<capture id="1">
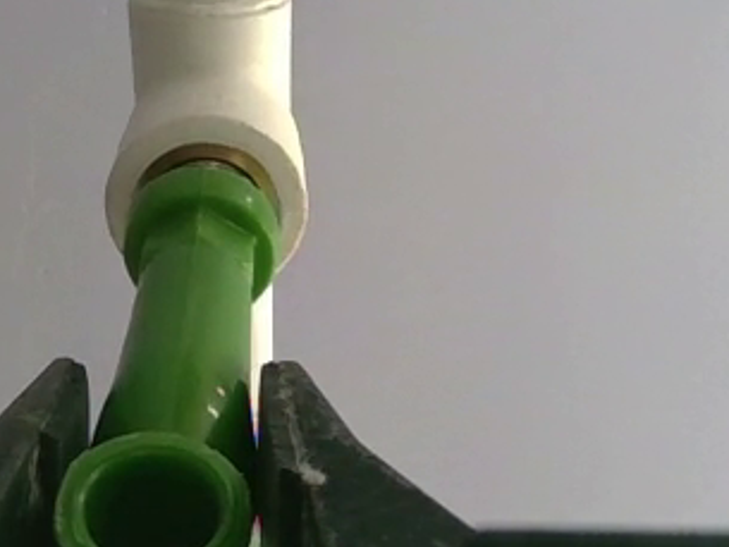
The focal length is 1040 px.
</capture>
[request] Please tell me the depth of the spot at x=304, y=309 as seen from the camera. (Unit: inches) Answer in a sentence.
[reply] The camera sees the spot at x=304, y=309 at a depth of 25.9 inches.
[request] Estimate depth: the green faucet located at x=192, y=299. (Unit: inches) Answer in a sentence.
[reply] The camera is separated from the green faucet located at x=192, y=299 by 6.0 inches.
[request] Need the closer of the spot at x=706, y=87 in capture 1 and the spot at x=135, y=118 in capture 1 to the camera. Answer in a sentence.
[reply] Checking the spot at x=706, y=87 in capture 1 against the spot at x=135, y=118 in capture 1, the one with less depth is the spot at x=135, y=118 in capture 1.
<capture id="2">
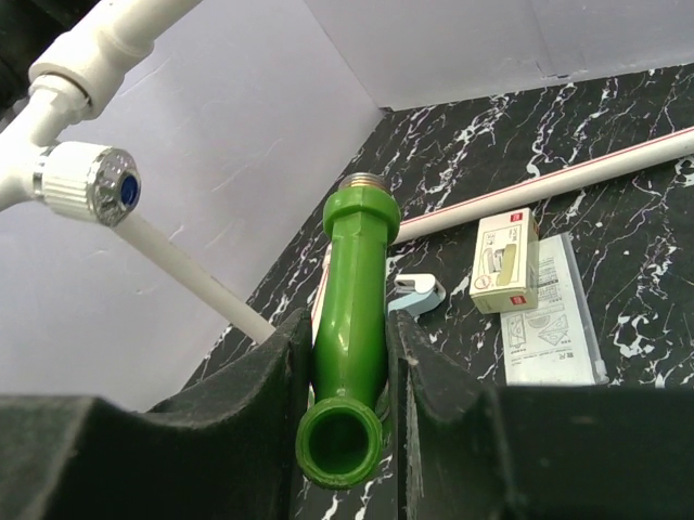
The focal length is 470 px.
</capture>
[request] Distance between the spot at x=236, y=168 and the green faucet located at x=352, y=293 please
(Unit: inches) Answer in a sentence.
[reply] The estimated distance from the green faucet located at x=352, y=293 to the spot at x=236, y=168 is 28.1 inches.
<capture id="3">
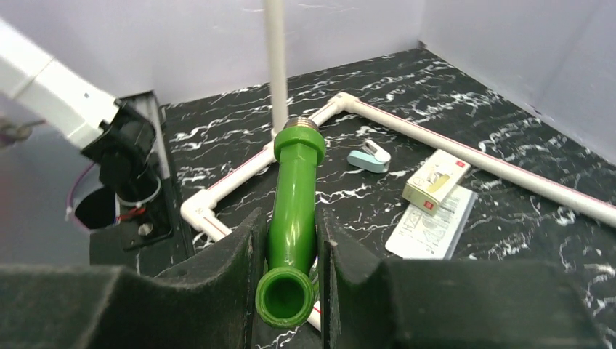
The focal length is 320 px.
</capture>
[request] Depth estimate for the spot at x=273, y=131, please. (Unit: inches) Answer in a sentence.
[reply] The camera is separated from the spot at x=273, y=131 by 20.9 inches.
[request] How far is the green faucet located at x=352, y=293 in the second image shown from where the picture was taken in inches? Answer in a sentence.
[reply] The estimated depth of the green faucet located at x=352, y=293 in the second image shown from the camera is 5.4 inches.
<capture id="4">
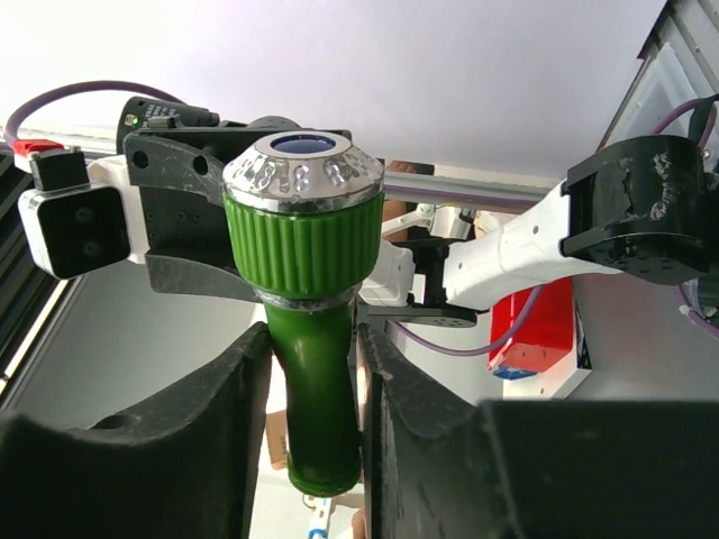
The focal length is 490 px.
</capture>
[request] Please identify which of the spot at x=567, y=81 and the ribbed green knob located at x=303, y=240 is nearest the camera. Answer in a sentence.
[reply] Of the two, the spot at x=567, y=81 and the ribbed green knob located at x=303, y=240, the one nearest the camera is the ribbed green knob located at x=303, y=240.
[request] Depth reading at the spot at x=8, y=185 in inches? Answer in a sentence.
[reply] From where the picture was taken, the spot at x=8, y=185 is about 101.1 inches away.
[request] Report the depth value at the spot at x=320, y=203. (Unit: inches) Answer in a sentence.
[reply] From the lens, the spot at x=320, y=203 is about 4.0 inches away.
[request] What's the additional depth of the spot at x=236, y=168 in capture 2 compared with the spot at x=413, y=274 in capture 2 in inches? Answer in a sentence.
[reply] The offset in depth of the spot at x=236, y=168 in capture 2 relative to the spot at x=413, y=274 in capture 2 is 9.0 inches.
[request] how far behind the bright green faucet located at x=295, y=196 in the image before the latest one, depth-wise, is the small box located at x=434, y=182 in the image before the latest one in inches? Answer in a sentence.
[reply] The depth of the small box located at x=434, y=182 in the image before the latest one minus the depth of the bright green faucet located at x=295, y=196 in the image before the latest one comes out to 12.6 inches.
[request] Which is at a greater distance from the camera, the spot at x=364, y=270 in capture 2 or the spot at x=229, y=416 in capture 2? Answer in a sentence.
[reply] Of the two, the spot at x=364, y=270 in capture 2 and the spot at x=229, y=416 in capture 2, the farther is the spot at x=364, y=270 in capture 2.
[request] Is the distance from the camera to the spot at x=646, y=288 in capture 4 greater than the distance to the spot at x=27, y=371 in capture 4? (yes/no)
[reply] no
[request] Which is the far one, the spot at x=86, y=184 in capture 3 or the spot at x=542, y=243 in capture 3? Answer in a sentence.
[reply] Out of the spot at x=86, y=184 in capture 3 and the spot at x=542, y=243 in capture 3, the one further from the camera is the spot at x=86, y=184 in capture 3.
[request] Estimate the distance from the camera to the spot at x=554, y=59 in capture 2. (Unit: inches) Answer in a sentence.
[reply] The spot at x=554, y=59 in capture 2 appears at a camera distance of 25.4 inches.
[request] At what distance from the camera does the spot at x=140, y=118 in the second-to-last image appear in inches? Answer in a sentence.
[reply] Seen from the camera, the spot at x=140, y=118 in the second-to-last image lies at a depth of 17.0 inches.
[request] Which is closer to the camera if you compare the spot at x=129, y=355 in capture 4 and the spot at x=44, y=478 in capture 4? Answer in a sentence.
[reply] Between the spot at x=44, y=478 in capture 4 and the spot at x=129, y=355 in capture 4, the nearer to the camera turns out to be the spot at x=44, y=478 in capture 4.
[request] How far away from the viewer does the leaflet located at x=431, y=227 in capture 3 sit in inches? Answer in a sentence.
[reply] The leaflet located at x=431, y=227 in capture 3 sits 17.7 inches from the camera.
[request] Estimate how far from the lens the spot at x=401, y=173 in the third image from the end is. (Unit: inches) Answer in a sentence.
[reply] The distance from the camera to the spot at x=401, y=173 in the third image from the end is 29.4 inches.
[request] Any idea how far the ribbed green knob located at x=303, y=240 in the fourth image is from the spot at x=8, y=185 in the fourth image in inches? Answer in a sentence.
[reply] The ribbed green knob located at x=303, y=240 in the fourth image and the spot at x=8, y=185 in the fourth image are 124.0 inches apart.
